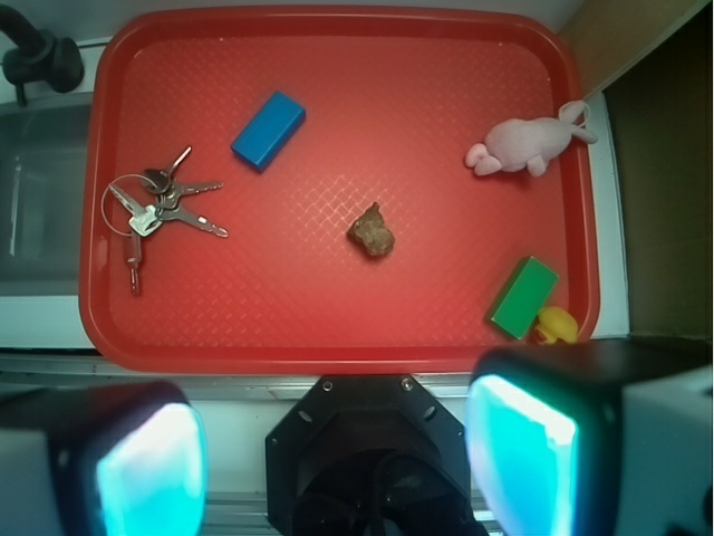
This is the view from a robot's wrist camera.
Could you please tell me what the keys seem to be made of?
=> They appear to be metal.
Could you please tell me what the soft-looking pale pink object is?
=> It appears to be a small plush toy animal.
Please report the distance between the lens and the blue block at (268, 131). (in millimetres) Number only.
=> 293
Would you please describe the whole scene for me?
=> A red tray with a textured surface holds a bunch of keys, a blue block, a green block, a brown rock-like lump, a pink plush toy and a small yellow toy duck. A grey sink with a dark tap is partly visible on the left, and a brown surface is on the right. Dark gripper parts with glowing bluish-white pads show at the bottom.
